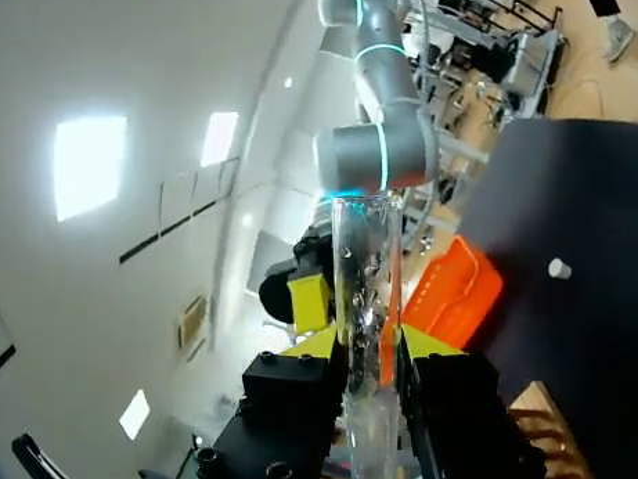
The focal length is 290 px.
**Question:** The spot at pixel (206, 247) — depth (meters)? Return JSON.
**Answer:** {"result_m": 3.9}

**Question:** The spot at pixel (536, 140) — depth (meters)? Return JSON.
**Answer:** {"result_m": 0.4}

**Question:** The spot at pixel (529, 80) — depth (meters)? Return JSON.
**Answer:** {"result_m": 1.4}

**Question:** The spot at pixel (545, 40) — depth (meters)? Return JSON.
**Answer:** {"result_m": 1.3}

**Question:** The spot at pixel (159, 115) — depth (meters)? Return JSON.
**Answer:** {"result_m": 1.9}

**Question:** The spot at pixel (226, 272) — depth (meters)? Return JSON.
**Answer:** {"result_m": 4.7}

**Question:** Is the gap between the camera and the spot at pixel (548, 182) smaller than 0.15m? Return JSON.
**Answer:** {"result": false}

**Question:** Find the distance between the spot at pixel (545, 40) and the spot at pixel (159, 115). Measure in meters. Return JSON.
**Answer:** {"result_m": 3.0}

